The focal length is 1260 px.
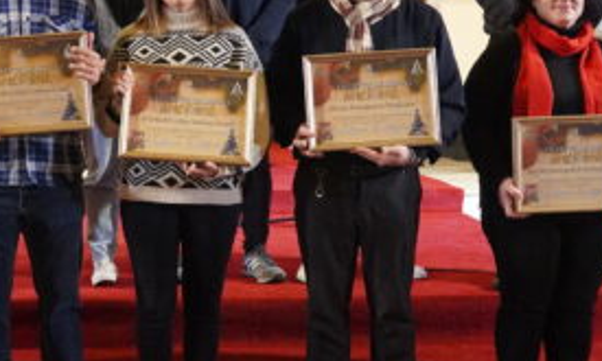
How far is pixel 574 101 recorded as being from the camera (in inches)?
162

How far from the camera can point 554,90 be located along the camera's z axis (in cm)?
411

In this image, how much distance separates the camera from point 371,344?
443cm

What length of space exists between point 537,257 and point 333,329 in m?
0.69

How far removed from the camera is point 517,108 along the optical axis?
4.13 metres

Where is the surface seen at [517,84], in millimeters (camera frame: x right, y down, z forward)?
(697, -312, 4128)

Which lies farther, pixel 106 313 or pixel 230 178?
pixel 106 313

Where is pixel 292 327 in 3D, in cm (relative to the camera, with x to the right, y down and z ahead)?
(-4, 56, 482)

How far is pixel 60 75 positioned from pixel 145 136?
0.31m

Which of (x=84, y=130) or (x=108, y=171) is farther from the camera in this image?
(x=108, y=171)

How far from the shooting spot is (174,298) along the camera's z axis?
13.0 feet

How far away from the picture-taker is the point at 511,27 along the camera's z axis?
464cm

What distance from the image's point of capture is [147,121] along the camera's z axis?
12.2 ft

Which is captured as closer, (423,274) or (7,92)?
(7,92)

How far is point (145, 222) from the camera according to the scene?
3.85 m

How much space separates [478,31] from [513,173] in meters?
5.53

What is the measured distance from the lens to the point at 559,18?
405 cm

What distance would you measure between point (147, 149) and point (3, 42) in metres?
0.53

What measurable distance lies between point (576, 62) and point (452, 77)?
42 centimetres

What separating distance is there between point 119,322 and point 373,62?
1.57 m

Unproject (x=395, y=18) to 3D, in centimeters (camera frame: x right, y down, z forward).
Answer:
(30, -51, 402)
